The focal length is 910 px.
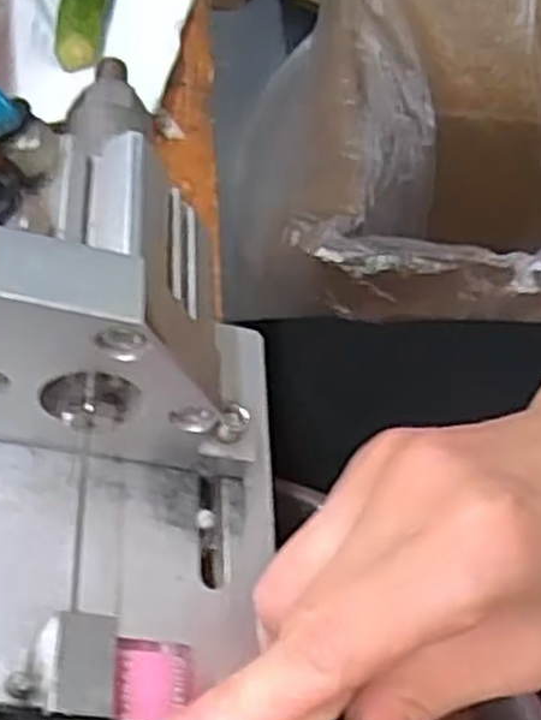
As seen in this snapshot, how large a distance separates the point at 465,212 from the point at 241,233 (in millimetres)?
316

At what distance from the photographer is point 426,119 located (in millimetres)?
912

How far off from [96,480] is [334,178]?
530mm

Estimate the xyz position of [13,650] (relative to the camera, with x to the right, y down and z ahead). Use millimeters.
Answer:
(-64, 73, 222)

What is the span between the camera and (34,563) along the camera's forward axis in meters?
0.24

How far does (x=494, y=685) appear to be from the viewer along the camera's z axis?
8.48 inches

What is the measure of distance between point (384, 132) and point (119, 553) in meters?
0.65

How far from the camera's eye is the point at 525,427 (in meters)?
0.22

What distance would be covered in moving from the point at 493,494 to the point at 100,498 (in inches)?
4.45

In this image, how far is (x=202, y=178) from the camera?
0.36 metres

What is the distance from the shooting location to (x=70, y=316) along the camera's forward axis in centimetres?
20.3

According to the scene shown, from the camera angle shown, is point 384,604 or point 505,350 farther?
point 505,350

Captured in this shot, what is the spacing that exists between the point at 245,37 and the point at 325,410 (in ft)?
3.52

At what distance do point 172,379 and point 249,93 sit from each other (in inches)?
50.17

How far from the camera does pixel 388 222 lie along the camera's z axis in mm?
874

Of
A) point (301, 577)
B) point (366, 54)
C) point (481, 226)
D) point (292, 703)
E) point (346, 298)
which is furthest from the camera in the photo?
point (481, 226)

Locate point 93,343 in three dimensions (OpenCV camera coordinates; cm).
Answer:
(-4.2, -0.4, 21.3)

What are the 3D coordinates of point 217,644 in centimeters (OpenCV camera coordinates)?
(-1.4, 7.6, 24.2)

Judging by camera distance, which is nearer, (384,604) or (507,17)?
(384,604)

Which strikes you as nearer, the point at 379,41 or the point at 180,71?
the point at 180,71

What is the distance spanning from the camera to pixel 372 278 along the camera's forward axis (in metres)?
0.70

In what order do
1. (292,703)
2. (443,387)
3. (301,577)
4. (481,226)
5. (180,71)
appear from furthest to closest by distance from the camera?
1. (481,226)
2. (443,387)
3. (180,71)
4. (301,577)
5. (292,703)

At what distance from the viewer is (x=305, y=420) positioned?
1.629ft
